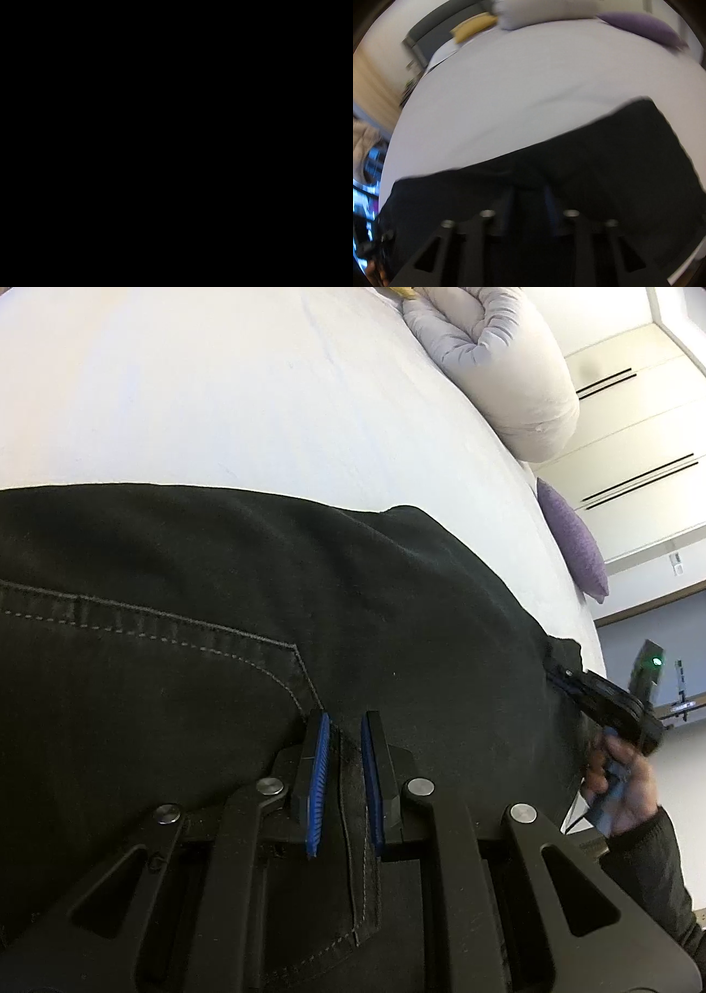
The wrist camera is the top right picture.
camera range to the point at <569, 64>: 22 cm
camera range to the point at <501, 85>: 25 cm
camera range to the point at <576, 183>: 13 cm
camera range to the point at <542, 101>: 19 cm
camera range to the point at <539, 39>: 33 cm
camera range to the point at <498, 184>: 15 cm
